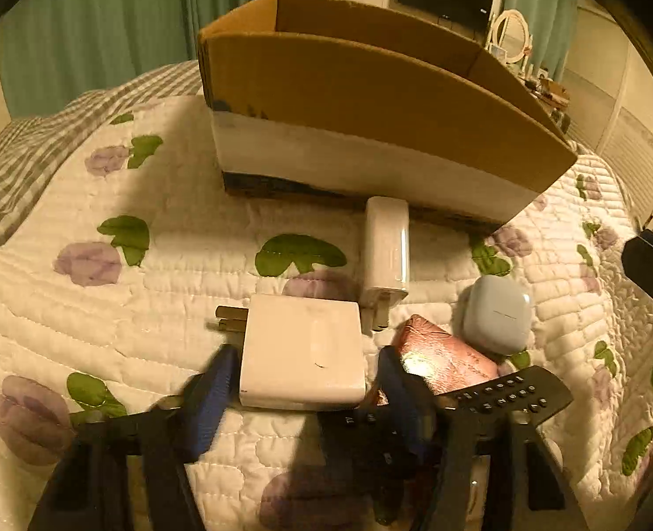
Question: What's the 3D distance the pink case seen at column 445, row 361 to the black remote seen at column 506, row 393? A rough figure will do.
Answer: About 0.04 meters

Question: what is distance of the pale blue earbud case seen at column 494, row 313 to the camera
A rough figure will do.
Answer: About 0.14 meters

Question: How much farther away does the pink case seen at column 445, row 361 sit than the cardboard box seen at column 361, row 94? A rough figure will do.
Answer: About 0.04 meters

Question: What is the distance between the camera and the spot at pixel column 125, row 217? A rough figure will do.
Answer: About 0.13 meters

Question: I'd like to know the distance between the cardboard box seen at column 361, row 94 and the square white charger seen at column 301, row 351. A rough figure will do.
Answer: About 0.11 meters

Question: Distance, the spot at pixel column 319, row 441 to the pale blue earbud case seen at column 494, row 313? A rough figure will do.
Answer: About 0.13 meters

